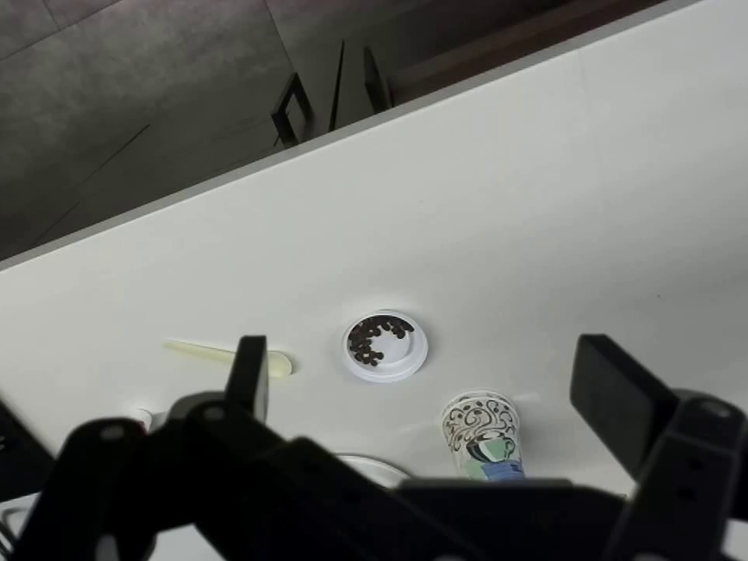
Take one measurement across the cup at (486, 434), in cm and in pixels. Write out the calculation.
Actual size ≈ 8.3 cm
Edges: (445, 439), (518, 432)
Size in the image = √((518 − 445)² + (439 − 432)²) = 73 px
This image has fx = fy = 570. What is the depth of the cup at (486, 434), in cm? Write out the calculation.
Distance = focal length × actual size ÷ size in the image = 570 × 8.3 ÷ 73 = 64.8 cm
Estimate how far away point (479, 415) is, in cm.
62.8
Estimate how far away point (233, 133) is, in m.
1.99
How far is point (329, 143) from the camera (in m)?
0.52
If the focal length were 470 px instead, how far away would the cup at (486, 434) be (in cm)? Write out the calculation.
Distance = focal length × actual size ÷ size in the image = 470 × 8.3 ÷ 73 = 53.4 cm
